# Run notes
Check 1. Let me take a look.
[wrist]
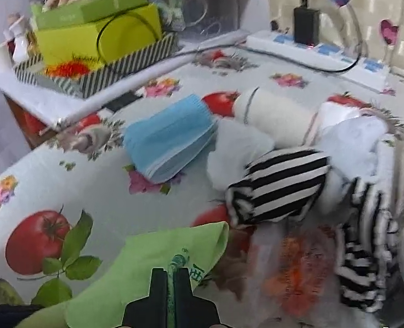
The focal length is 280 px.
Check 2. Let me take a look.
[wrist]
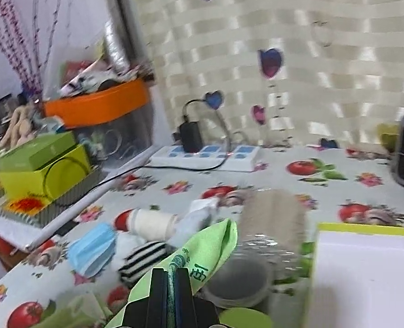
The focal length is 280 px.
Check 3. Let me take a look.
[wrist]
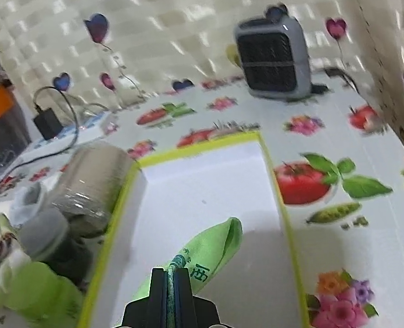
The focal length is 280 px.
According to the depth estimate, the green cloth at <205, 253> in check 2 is 13.6 centimeters from the camera.
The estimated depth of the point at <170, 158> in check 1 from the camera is 23.4 centimeters.
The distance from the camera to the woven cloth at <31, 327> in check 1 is 11.6 centimeters.
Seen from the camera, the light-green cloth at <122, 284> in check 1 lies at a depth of 13.2 centimeters.
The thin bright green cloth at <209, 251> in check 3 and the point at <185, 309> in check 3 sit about 5.4 centimeters from each other.
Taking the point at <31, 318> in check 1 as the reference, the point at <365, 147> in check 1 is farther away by 5.9 centimeters.
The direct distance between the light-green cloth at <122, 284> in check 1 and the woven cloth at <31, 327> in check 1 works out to 6.3 centimeters.
